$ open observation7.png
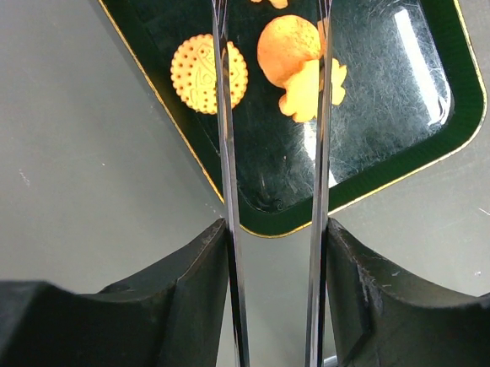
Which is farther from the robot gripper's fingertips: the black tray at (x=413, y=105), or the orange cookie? the black tray
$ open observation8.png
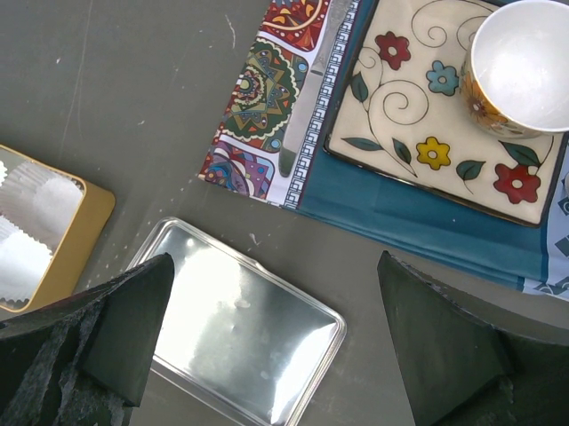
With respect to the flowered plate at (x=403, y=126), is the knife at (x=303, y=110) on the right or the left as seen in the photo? left
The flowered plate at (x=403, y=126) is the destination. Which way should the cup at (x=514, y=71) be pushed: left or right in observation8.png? left
